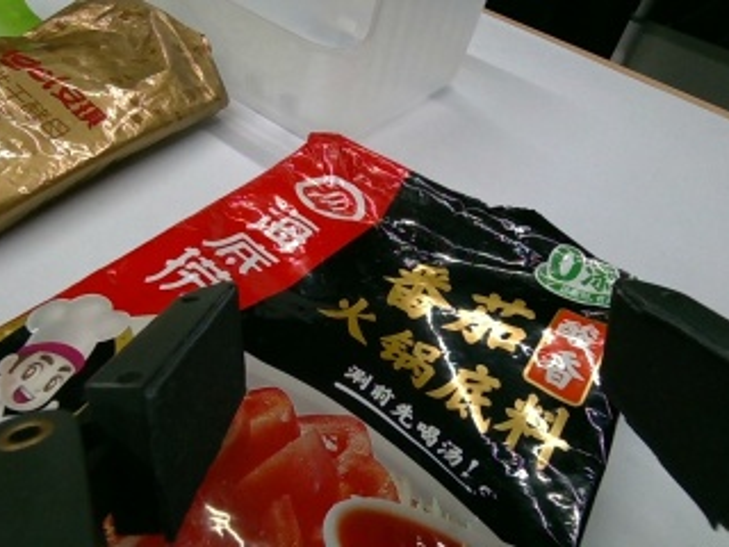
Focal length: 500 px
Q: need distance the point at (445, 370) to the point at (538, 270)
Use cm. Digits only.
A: 5.2
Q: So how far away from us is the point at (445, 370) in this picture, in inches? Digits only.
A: 5.5
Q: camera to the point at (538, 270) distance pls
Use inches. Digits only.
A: 6.5
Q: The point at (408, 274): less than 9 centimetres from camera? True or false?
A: False
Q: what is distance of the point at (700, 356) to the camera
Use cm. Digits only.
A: 6.9
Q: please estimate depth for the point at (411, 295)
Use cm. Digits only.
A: 16.0
